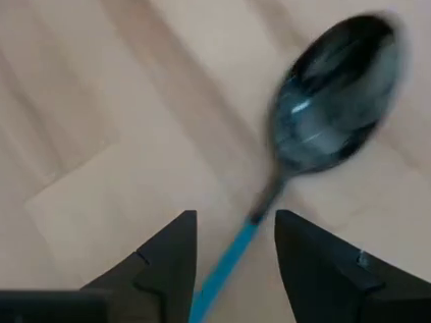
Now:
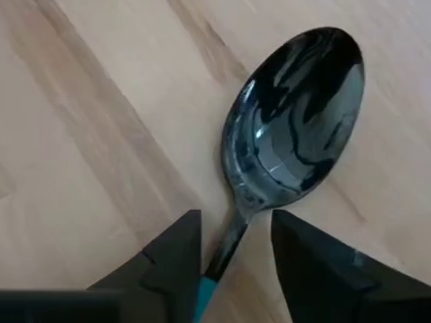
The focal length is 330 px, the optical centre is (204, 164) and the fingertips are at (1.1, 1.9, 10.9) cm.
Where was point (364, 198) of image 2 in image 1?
[416, 149]
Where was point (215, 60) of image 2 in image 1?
[277, 32]
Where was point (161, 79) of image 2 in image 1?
[232, 49]
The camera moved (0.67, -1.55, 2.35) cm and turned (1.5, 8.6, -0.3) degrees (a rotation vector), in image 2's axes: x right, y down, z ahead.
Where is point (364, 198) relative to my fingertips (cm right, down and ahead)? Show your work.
Match in image 1: (416, 149)
Lens distortion: small
With the camera's turn undone = (416, 149) rotated by (-1.5, -8.6, 0.3) degrees = (352, 159)
Disparity in y = 159 − 198 = -39 px
Pixels from centre = 159 − 164 = -5 px
Depth = (focal length × move down − pixels from centre × move ahead) ÷ disparity = (330 × (-1.55) − (-5) × 2.35) ÷ (-39) = (-511.5 − (-11.75)) ÷ (-39) = -499.75 ÷ (-39) = 12.8 cm
Right of the camera = (x − centre x) × depth ÷ focal length = (364 − 204) × 12.8 ÷ 330 = 6.2 cm
Down from the camera = (y − centre y) × depth ÷ focal length = (198 − 164) × 12.8 ÷ 330 = 1.3 cm
From the fingertips = (right, down, depth) − fingertips = (6.2, 1.3, 12.8) − (1.1, 1.9, 10.9) = (5.1, -0.6, 1.9) cm
If I closed now, would that point be between the fingertips? no
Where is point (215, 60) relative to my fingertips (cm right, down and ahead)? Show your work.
Match in image 1: (277, 32)
Lens distortion: small, but the shift is too small to rely on once the turn is undone
Depth ≈ 13.0 cm
Right of the camera = (x − centre x) × depth ÷ focal length = (215 − 204) × 13.0 ÷ 330 = 0.4 cm
Down from the camera = (y − centre y) × depth ÷ focal length = (60 − 164) × 13.0 ÷ 330 = -4.1 cm
From the fingertips = (right, down, depth) − fingertips = (0.4, -4.1, 13.0) − (1.1, 1.9, 10.9) = (-0.7, -6.0, 2.1) cm
If I closed now, would that point be between the fingertips? no
